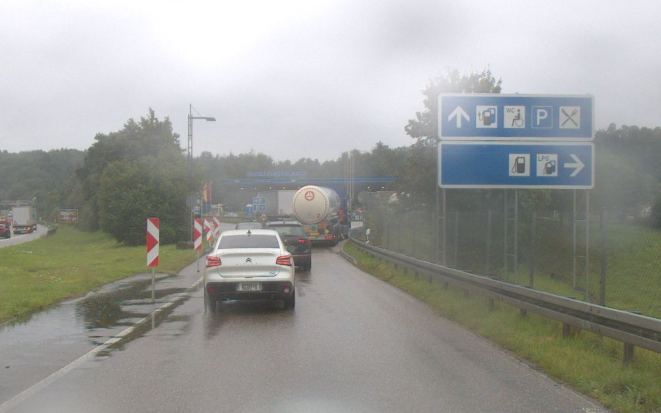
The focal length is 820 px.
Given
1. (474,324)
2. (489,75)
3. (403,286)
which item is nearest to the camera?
(474,324)

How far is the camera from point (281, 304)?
15.0 m

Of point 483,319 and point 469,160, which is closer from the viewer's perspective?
point 483,319

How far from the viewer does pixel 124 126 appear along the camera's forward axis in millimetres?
79188

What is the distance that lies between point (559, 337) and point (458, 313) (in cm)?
391

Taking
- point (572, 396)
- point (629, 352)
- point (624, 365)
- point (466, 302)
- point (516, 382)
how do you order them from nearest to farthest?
point (572, 396) → point (516, 382) → point (624, 365) → point (629, 352) → point (466, 302)

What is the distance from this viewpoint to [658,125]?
23.3m

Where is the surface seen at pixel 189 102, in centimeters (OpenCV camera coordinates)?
(-301, -211, 1747)

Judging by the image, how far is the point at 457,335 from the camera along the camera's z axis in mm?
11960

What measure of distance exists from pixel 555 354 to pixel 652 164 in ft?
49.2

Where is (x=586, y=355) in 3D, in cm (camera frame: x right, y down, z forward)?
(305, 169, 985)

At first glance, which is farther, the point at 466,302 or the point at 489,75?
the point at 489,75

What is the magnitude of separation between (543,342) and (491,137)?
1349cm

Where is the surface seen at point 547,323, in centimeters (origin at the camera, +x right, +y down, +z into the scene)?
(321, 166, 1227)

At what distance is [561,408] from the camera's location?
23.5ft

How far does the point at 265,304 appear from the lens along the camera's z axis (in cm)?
1482

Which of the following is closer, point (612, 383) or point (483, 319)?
point (612, 383)

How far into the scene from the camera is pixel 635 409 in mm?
7184

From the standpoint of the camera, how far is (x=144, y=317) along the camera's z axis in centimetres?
1726

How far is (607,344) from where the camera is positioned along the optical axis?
34.1 ft

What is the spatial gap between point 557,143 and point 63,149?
60.8 ft

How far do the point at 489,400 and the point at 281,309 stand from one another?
7.87 m

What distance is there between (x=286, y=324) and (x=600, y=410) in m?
8.30
